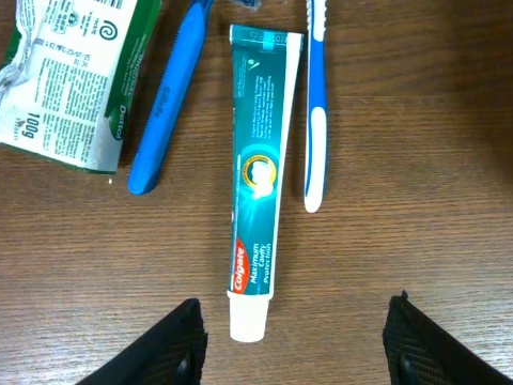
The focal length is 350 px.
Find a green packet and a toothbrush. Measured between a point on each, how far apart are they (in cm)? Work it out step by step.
Green packet: pixel (60, 96), depth ≈ 13.9 cm
Toothbrush: pixel (188, 43), depth ≈ 15.6 cm
Difference across the image ≈ 5.5 cm
Depth difference = 15.6 − 13.9 = 1.7 cm
Total distance = √(difference across the image² + depth difference²) = √(5.5² + 1.7²) = 5.8 cm
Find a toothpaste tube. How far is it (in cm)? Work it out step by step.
Location: (267, 49)
Edge pixels: (231, 336), (267, 30)
Apparent size = √((267 − 231)² + (336 − 30)²) = 308 px
Physical size ≈ 14.4 cm
Depth = focal length × physical size ÷ apparent size = 350 × 14.4 ÷ 308 = 16.4 cm
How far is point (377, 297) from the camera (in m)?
0.18
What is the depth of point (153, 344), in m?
0.07
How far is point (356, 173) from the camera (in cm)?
17.5
